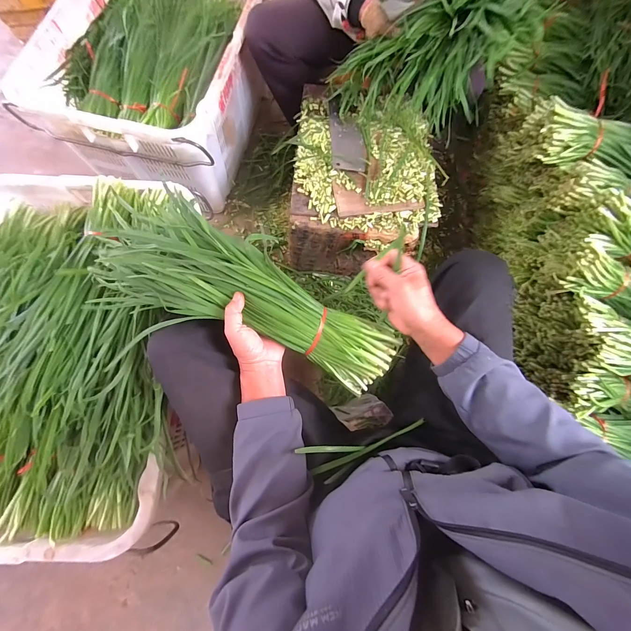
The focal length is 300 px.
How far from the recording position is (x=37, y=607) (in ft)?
2.358

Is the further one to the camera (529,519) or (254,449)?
(254,449)

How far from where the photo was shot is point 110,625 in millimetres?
704

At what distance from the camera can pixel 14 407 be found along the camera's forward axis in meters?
0.434

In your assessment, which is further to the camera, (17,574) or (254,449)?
(17,574)

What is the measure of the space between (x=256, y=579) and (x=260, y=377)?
22.9 cm

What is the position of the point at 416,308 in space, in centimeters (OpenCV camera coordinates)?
(14.0, -1.0, 41.2)

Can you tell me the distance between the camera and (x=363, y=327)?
0.463 m

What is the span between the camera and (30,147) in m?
1.150

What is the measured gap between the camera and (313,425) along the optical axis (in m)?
0.520

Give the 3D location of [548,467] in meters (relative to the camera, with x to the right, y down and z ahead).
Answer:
(0.292, 0.191, 0.373)

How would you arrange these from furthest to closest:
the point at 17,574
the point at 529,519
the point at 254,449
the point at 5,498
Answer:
1. the point at 17,574
2. the point at 5,498
3. the point at 254,449
4. the point at 529,519

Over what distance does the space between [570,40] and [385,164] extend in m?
0.795

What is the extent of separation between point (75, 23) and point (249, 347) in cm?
108.7

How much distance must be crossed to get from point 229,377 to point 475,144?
119.7 cm

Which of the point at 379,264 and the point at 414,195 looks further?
the point at 414,195

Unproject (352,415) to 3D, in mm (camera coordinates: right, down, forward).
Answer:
(84, 227, 673)

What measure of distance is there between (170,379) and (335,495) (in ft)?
0.913

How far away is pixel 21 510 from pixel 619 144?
4.393 feet

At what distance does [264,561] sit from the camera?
1.137 ft

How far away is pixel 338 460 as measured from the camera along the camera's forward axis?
461mm

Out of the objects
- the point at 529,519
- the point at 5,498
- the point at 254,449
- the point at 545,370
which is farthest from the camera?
the point at 545,370

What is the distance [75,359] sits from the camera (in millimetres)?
463
